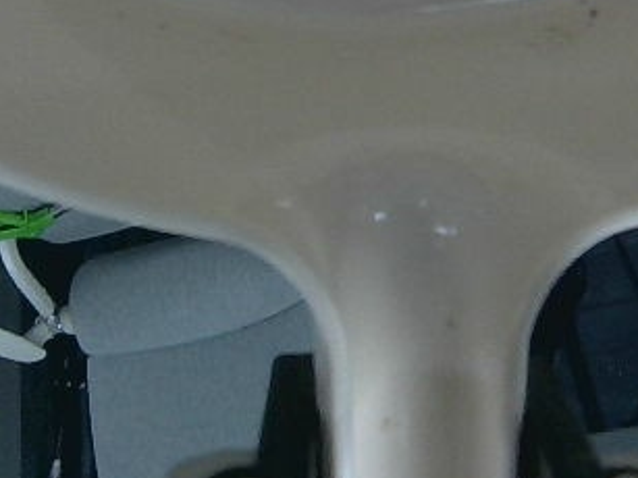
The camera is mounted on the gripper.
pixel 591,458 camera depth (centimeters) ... 12
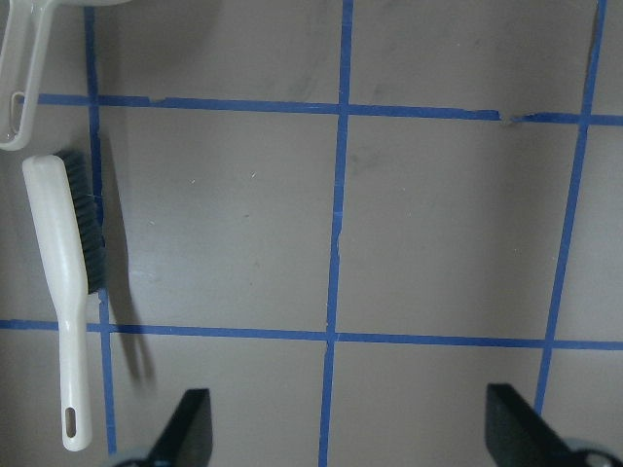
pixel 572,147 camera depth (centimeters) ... 45
